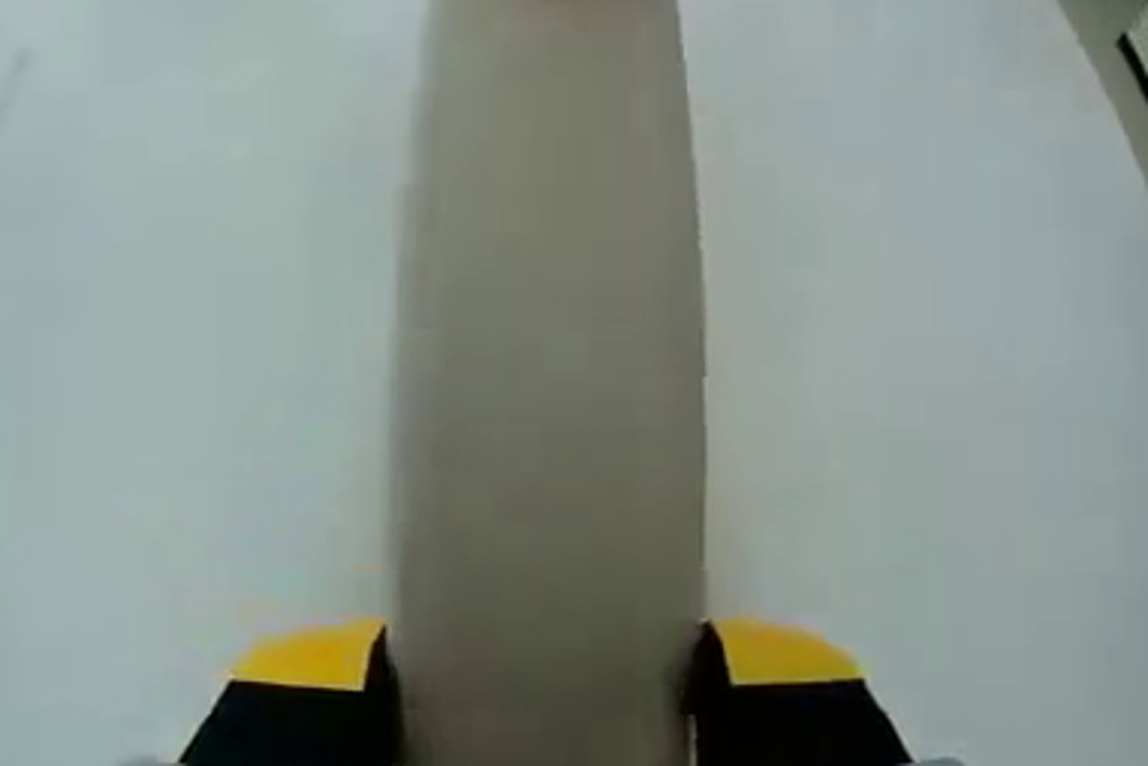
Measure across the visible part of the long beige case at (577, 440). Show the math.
Real size ≈ 5.1 cm
Edge pixels: (393, 440), (703, 440)
Size in the image = 703 - 393 = 310 px
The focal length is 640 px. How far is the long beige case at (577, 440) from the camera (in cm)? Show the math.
Distance = focal length · real size / size in the image = 640 · 5.1 / 310 = 10.5 cm
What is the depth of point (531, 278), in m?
0.102
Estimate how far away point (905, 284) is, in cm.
18.9
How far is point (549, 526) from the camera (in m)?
0.095
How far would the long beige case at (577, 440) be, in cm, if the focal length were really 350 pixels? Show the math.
Distance = focal length · real size / size in the image = 350 · 5.1 / 310 = 5.8 cm
